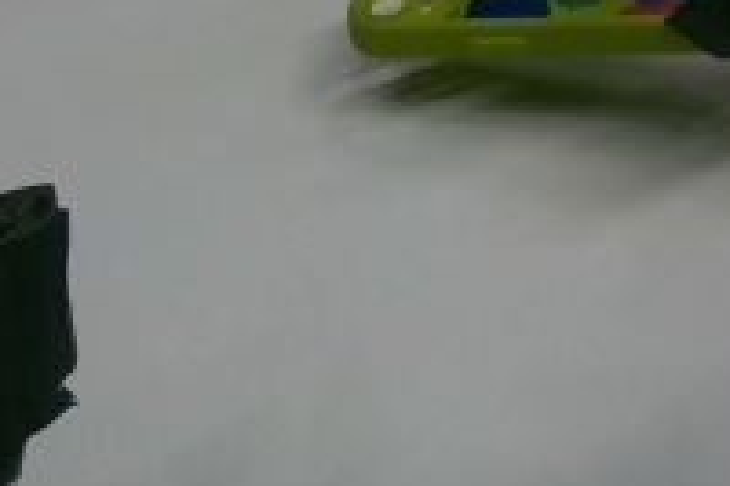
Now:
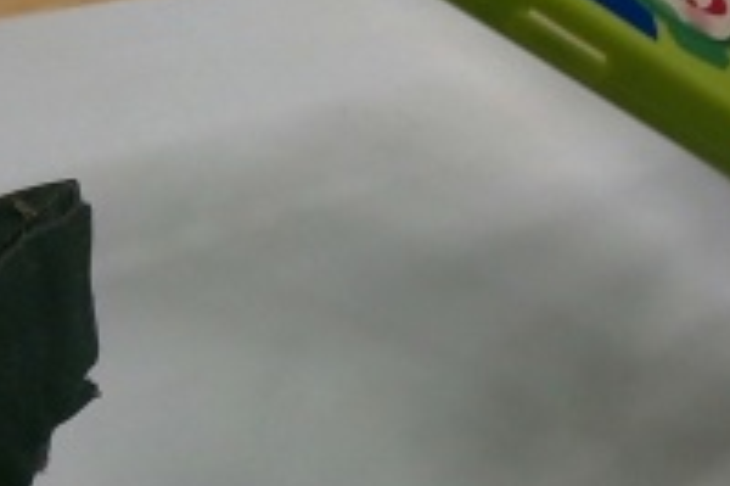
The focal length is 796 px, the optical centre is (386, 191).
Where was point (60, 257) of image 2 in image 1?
on the gripper
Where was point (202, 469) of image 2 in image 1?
[405, 129]
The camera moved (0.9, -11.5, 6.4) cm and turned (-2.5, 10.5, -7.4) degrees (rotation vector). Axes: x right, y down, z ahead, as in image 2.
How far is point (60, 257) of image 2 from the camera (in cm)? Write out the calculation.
Same point in image 1: it moves with the camera, so can't triangulate
Depth by eye: about 8.3 cm
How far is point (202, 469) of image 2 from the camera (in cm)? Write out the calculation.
Same point in image 1: (405, 129)
Lens distortion: small
With the camera's turn undone = (405, 129) rotated by (2.5, -10.5, 7.4) degrees = (268, 86)
Disparity in y = 86 - 469 = -383 px
Pixels from centre = 86 - 191 = -105 px
Depth = (focal length * move down - pixels from centre * move ahead) / disparity = (796 * (-11.5) - (-105) * 6.4) / (-383) = (-9154 - (-672)) / (-383) = -8482 / (-383) = 22.1 cm
